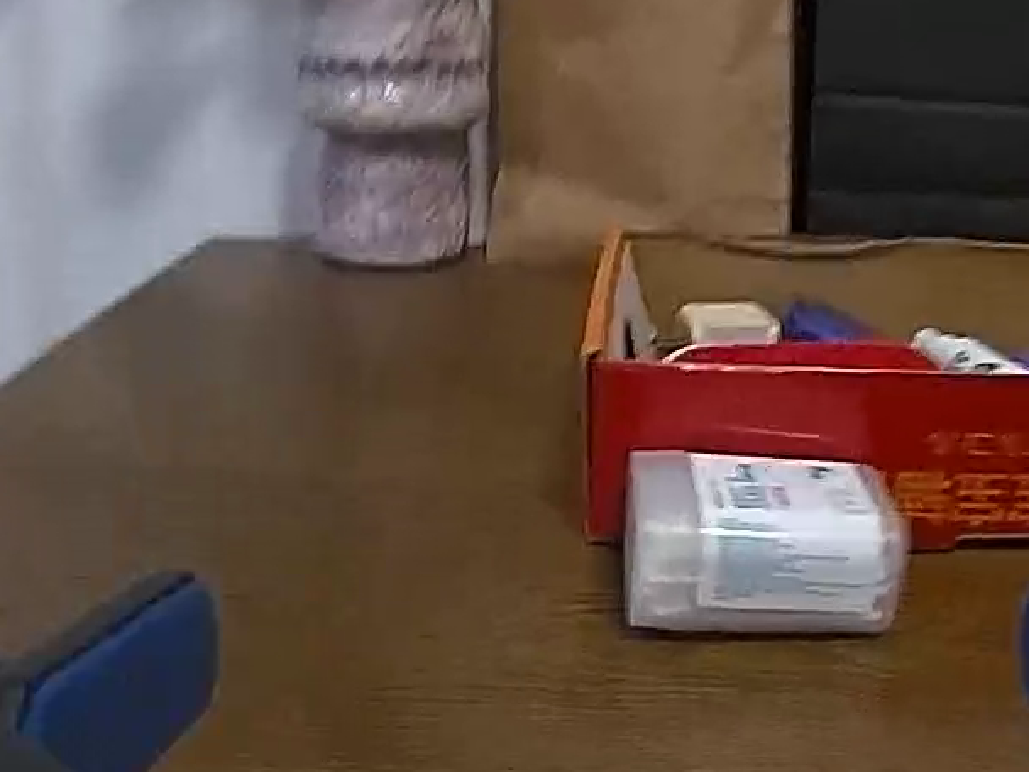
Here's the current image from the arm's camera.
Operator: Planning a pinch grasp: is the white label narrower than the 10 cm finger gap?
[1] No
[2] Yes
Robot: [2]
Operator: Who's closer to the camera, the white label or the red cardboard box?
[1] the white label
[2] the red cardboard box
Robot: [1]
